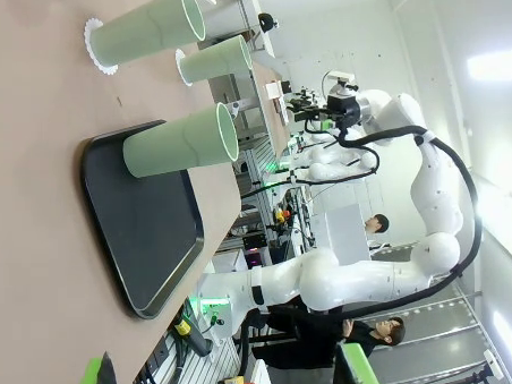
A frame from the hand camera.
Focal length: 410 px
A gripper closing on the cups needs an opening of about 7.1 cm.
In this image, the depth of the cups is roughly 56.1 cm.
Based on the photo, the length of the cups is estimated at 17.2 cm.
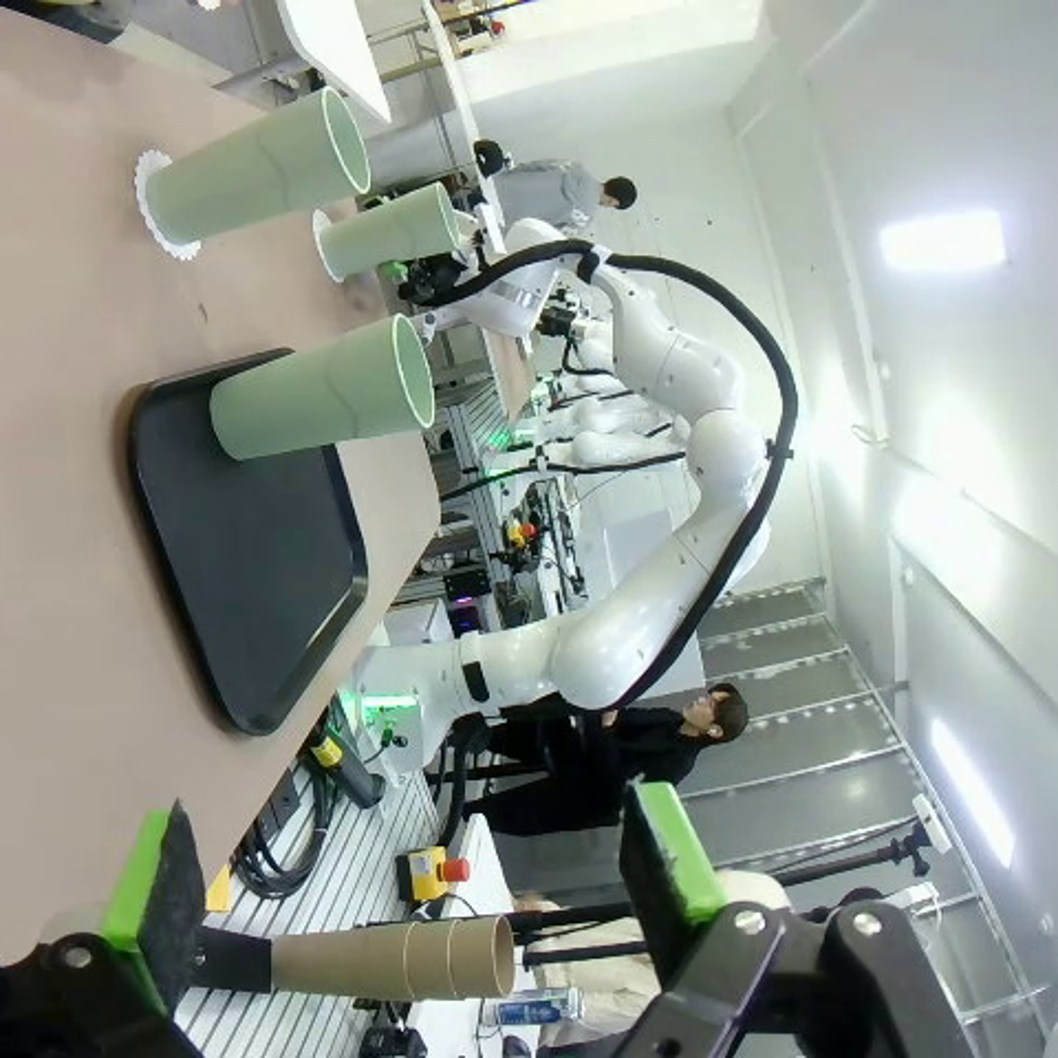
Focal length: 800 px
In this image, the depth of the cups is roughly 56.1 cm.
